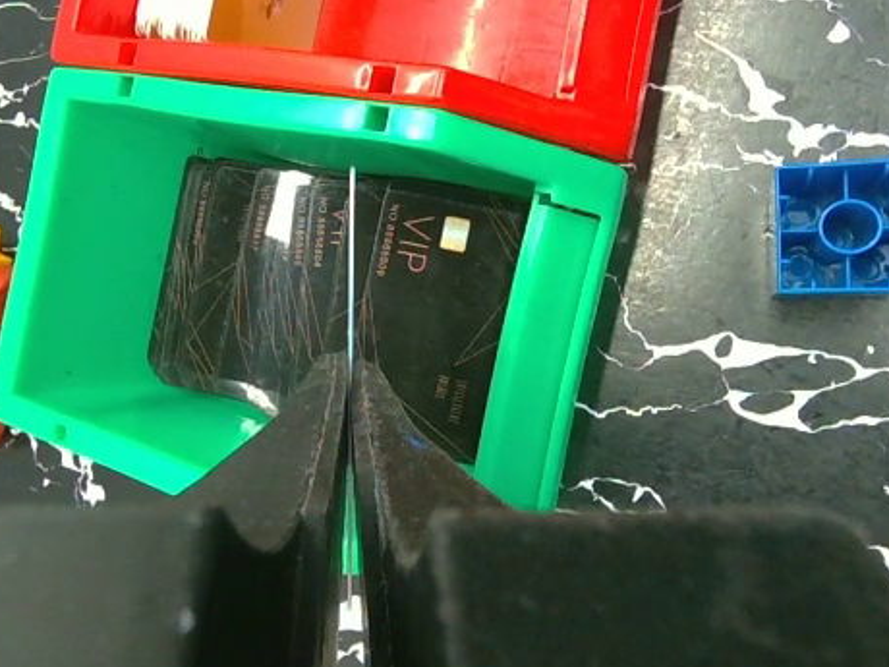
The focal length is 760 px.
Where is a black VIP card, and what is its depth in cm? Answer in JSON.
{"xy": [200, 176], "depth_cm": 29.6}
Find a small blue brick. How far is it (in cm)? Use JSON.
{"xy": [851, 219], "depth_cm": 18.6}
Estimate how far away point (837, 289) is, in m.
0.181
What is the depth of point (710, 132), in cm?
23.4
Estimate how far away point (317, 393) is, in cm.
11.9
